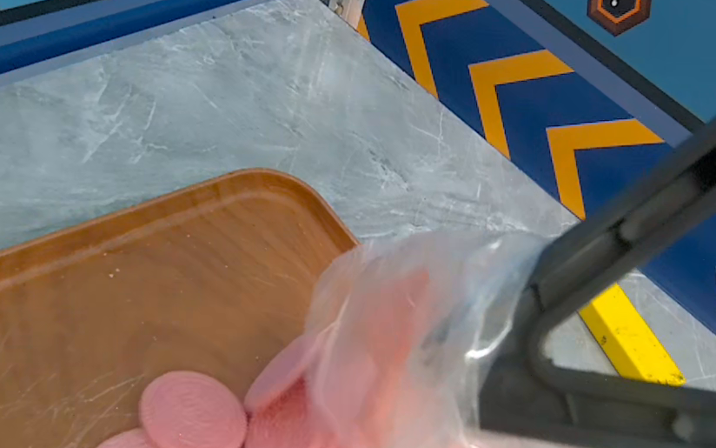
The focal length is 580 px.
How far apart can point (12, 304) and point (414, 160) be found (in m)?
0.24

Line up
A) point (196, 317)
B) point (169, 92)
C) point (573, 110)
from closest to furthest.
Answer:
point (196, 317), point (169, 92), point (573, 110)

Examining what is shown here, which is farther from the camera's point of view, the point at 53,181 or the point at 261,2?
the point at 261,2

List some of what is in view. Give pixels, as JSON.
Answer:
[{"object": "clear bag", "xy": [433, 429]}]

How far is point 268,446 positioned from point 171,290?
0.09 metres

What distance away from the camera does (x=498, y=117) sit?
49.6 centimetres

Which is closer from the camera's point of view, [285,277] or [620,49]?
[285,277]

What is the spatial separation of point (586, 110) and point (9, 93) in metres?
0.38

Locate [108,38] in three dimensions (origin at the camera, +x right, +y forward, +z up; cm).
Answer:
(-16.3, 41.8, 11.2)

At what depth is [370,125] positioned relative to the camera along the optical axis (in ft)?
1.33

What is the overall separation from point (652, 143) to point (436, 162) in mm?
163

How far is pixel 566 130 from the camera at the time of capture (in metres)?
0.46

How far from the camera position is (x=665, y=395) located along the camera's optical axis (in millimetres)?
77

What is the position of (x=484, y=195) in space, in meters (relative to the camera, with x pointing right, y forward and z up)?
(0.086, 0.392, 0.017)

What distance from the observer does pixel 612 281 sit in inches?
3.31

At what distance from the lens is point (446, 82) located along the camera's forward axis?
516 millimetres

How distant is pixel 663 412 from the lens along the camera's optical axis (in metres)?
0.08

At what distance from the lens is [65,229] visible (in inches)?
10.83
